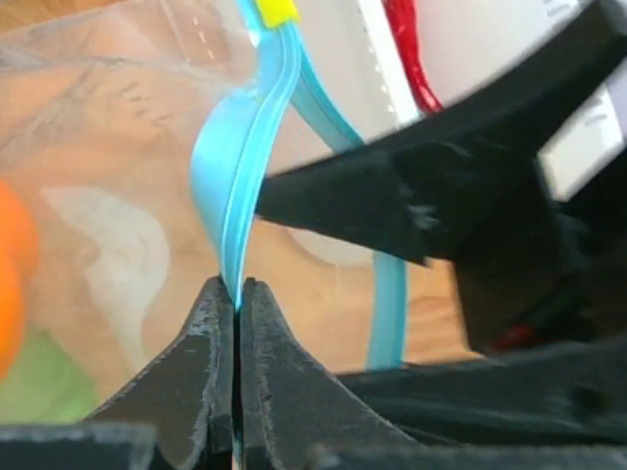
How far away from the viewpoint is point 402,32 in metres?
0.629

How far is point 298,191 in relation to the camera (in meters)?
0.221

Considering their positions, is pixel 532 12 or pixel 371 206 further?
pixel 532 12

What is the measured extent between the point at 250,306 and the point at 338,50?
0.994 feet

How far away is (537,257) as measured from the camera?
0.212 metres

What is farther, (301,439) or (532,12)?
(532,12)

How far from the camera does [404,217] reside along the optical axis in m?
0.233

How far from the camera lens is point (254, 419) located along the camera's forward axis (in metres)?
0.080

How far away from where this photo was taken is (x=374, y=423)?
82 millimetres

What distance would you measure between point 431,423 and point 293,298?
32.9cm

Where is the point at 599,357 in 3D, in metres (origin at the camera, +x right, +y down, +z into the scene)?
(0.059, 0.025, 0.153)

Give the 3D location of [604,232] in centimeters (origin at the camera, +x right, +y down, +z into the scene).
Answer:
(8.1, -0.1, 20.9)

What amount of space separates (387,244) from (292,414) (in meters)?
0.163

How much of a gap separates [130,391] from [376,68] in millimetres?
312

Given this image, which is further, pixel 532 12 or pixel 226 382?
pixel 532 12

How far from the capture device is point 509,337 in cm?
21.7

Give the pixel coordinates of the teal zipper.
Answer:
(246, 166)

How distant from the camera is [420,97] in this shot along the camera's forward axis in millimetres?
634
